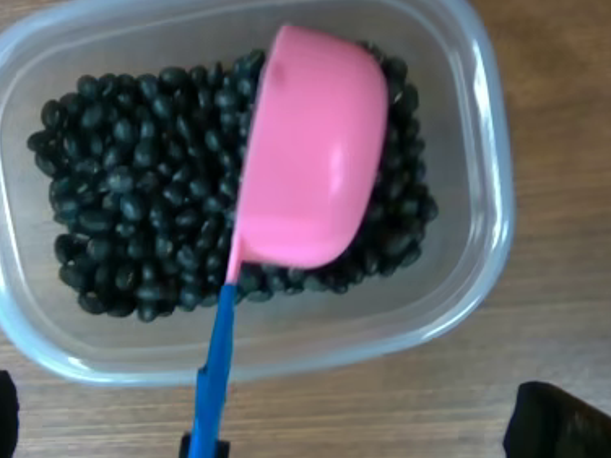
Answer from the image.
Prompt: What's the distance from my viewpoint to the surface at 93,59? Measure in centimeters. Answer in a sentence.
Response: From the look of it, the surface at 93,59 is 17.0 cm from the camera.

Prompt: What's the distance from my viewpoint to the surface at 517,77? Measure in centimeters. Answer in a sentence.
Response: From the look of it, the surface at 517,77 is 22.2 cm from the camera.

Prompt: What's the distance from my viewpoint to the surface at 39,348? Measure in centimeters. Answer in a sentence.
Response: From the look of it, the surface at 39,348 is 15.7 cm from the camera.

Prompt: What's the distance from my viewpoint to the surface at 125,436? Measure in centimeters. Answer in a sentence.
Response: From the look of it, the surface at 125,436 is 23.8 cm from the camera.

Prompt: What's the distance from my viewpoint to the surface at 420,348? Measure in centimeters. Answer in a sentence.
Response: From the look of it, the surface at 420,348 is 23.5 cm from the camera.

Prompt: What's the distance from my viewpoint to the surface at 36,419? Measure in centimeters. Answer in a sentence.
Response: From the look of it, the surface at 36,419 is 23.6 cm from the camera.

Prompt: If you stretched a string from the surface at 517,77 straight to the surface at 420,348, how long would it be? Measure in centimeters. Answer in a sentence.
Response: The real-world distance between the surface at 517,77 and the surface at 420,348 is approximately 12.2 cm.

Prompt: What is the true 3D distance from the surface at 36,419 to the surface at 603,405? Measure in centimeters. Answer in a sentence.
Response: distance from the surface at 36,419 to the surface at 603,405 is roughly 25.4 cm

